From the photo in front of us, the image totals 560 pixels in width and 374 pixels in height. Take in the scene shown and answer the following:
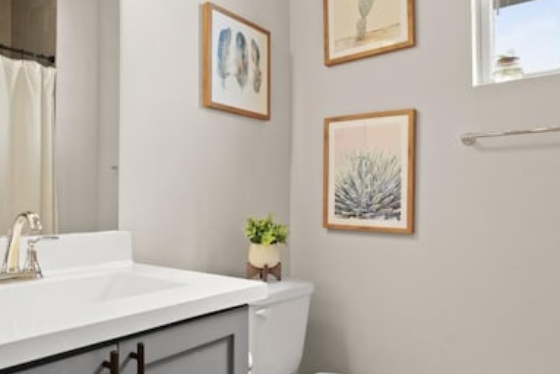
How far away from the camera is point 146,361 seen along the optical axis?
0.81m

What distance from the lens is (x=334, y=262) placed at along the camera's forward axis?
207 cm

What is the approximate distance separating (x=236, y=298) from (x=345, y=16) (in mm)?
1516

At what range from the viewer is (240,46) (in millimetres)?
1932

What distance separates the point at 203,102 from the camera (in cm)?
176

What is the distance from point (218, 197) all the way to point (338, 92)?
739mm

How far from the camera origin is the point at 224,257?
1840mm

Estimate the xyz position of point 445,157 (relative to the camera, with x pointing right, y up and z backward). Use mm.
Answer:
(630, 114, -1834)

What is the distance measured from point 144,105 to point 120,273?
0.60 m

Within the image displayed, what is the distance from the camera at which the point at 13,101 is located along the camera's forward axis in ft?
3.94

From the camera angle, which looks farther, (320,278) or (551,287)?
(320,278)

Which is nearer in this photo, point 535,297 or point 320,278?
point 535,297

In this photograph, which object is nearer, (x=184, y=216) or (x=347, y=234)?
(x=184, y=216)

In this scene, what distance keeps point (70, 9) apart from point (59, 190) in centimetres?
55

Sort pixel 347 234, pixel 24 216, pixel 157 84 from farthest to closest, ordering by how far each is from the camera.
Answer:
pixel 347 234 > pixel 157 84 > pixel 24 216

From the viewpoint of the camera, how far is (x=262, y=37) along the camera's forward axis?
2062 millimetres

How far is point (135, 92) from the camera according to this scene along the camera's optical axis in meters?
1.51

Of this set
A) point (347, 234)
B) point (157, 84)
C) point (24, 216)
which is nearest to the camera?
point (24, 216)

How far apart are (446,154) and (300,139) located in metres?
0.67

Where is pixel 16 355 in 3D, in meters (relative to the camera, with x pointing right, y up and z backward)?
(-0.38, -0.24, -0.62)

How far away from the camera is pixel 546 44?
5.84 feet

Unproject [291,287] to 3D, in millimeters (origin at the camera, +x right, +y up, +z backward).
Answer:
(40, -380, -1738)

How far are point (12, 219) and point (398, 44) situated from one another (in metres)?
1.57
